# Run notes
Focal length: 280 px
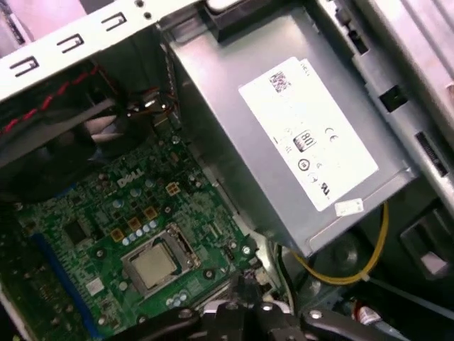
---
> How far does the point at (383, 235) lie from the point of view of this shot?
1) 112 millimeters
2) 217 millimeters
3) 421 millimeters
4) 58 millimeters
2)
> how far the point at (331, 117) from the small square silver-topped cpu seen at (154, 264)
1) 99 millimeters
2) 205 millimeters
2)
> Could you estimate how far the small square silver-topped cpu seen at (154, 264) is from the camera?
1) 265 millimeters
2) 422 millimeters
1)
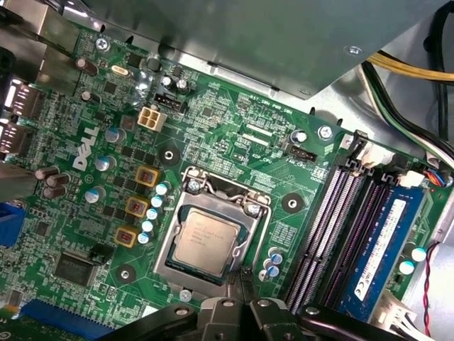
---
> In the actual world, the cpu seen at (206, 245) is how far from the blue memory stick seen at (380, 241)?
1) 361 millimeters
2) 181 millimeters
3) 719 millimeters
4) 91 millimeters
4)
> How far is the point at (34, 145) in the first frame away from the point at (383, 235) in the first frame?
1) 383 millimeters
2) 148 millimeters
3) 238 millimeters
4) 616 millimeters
3)
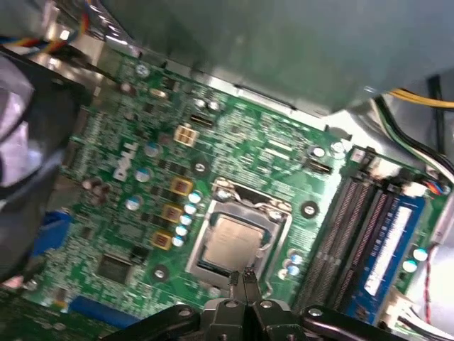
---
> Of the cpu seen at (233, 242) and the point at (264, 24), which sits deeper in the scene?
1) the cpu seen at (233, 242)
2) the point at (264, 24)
1)
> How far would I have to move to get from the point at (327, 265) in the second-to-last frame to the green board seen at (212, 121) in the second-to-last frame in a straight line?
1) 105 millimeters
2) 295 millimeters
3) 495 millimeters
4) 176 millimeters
1)
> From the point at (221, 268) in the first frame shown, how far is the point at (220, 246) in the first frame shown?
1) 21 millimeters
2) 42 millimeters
1)
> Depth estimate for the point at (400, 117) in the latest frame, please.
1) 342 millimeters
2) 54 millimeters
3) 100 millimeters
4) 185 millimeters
4)
